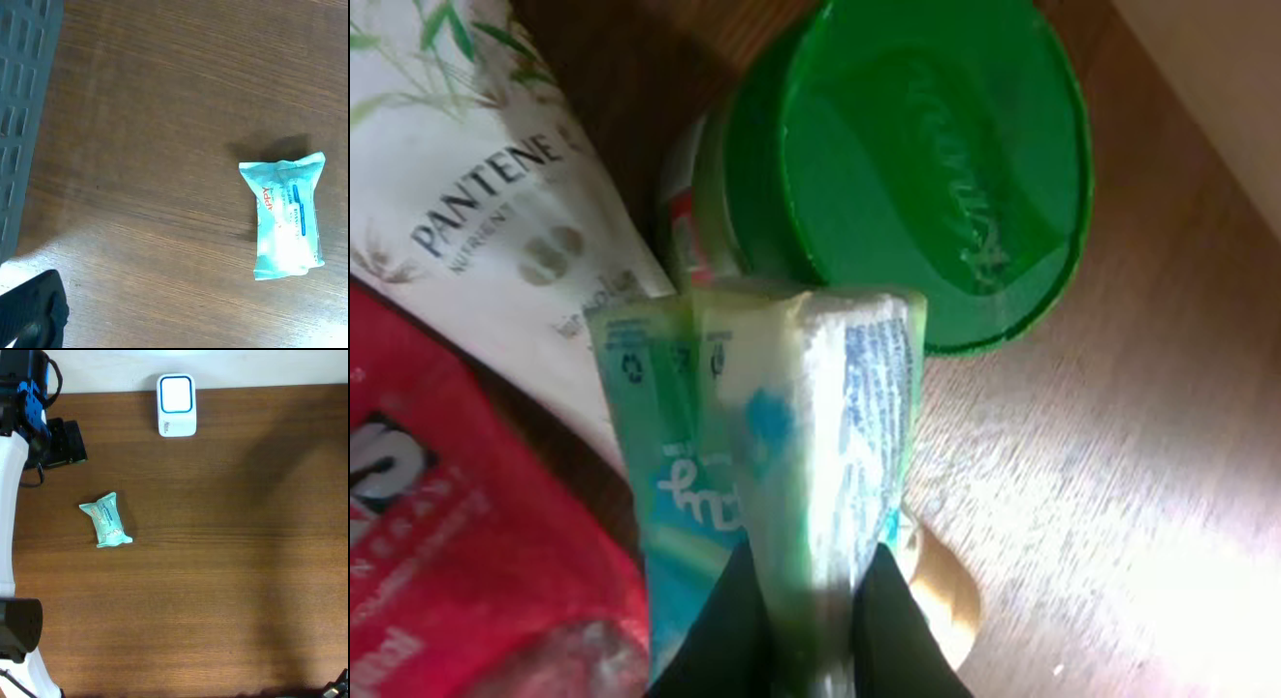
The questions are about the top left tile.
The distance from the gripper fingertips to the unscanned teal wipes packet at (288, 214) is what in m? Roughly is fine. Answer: 0.22 meters
